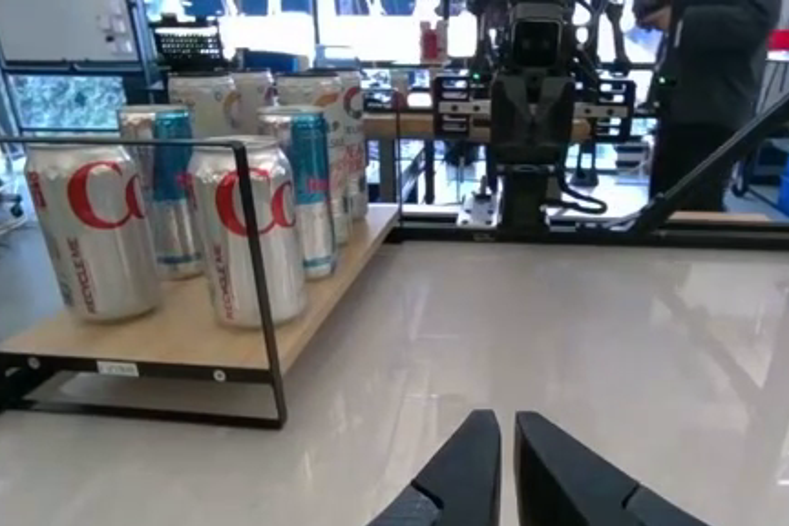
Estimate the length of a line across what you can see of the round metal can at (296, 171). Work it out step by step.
Actual size ≈ 13.1 cm
Edges: (291, 107), (305, 275)
Size in pixels = √((305 − 291)² + (275 − 107)²) = 169 px
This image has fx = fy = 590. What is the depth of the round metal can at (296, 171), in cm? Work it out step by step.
Distance from the camera = focal length × actual size / size in pixels = 590 × 13.1 / 169 = 45.7 cm
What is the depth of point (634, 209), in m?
0.821
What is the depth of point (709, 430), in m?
0.402
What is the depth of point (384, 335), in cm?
52.4
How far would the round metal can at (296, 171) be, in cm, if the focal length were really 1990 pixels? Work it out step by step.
Distance from the camera = focal length × actual size / size in pixels = 1990 × 13.1 / 169 = 154.3 cm
